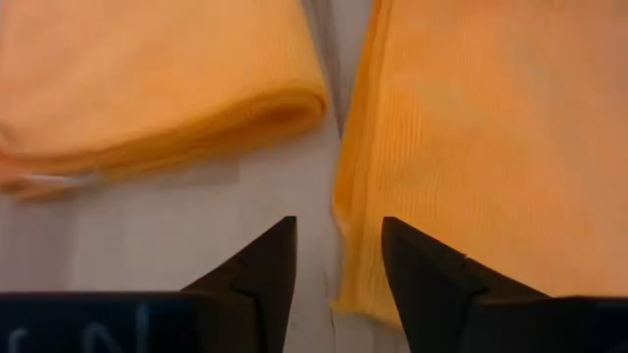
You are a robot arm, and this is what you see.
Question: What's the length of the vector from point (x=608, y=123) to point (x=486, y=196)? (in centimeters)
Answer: 8.4cm

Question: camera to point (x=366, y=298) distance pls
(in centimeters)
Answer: 11.1cm

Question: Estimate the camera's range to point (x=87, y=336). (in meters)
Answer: 0.036m

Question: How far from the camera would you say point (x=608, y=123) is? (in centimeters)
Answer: 15.3cm

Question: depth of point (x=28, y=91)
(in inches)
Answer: 5.2in

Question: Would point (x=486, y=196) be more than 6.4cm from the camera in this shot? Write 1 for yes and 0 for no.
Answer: 1

